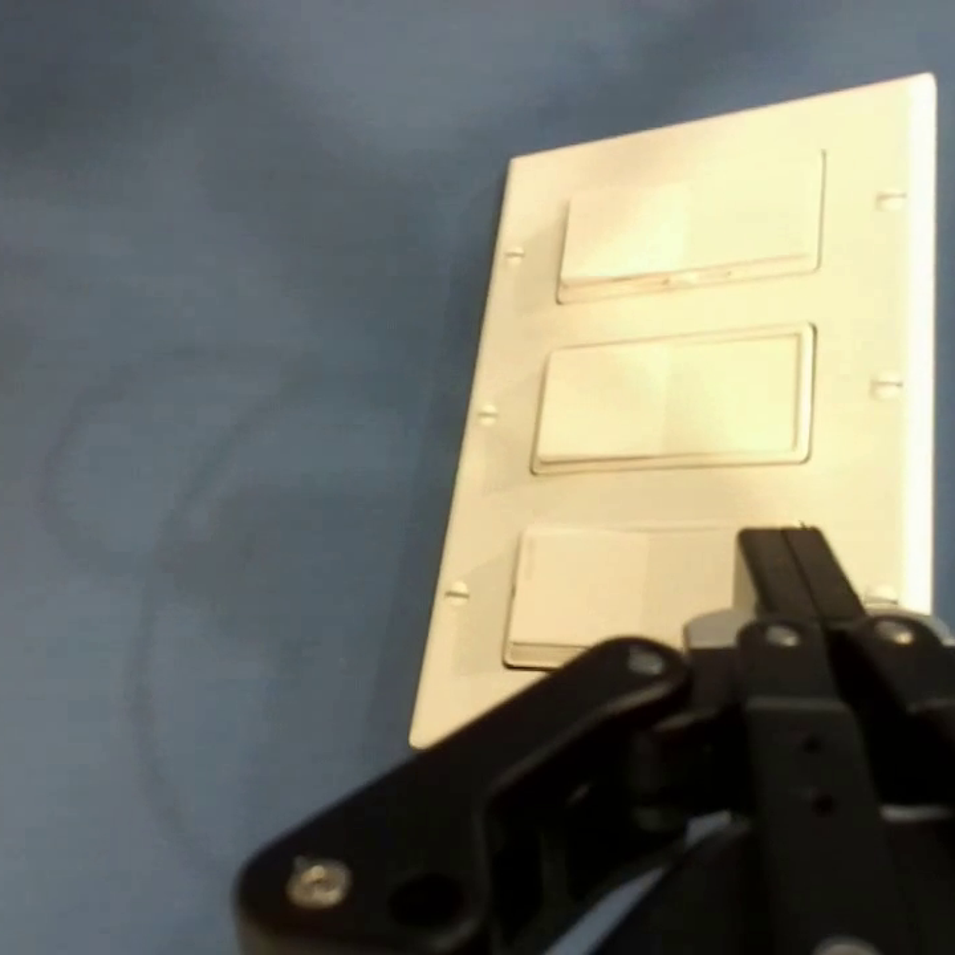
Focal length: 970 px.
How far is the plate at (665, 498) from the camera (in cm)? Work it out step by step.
True size ≈ 10.9 cm
Opposite edges: (468, 409), (932, 413)
Apparent size = √((932 − 468)² + (413 − 409)²) = 464 px
Depth = focal length × true size / apparent size = 970 × 10.9 / 464 = 22.8 cm
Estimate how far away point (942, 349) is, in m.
0.21
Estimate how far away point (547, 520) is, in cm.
21.9
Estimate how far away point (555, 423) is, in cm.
22.7
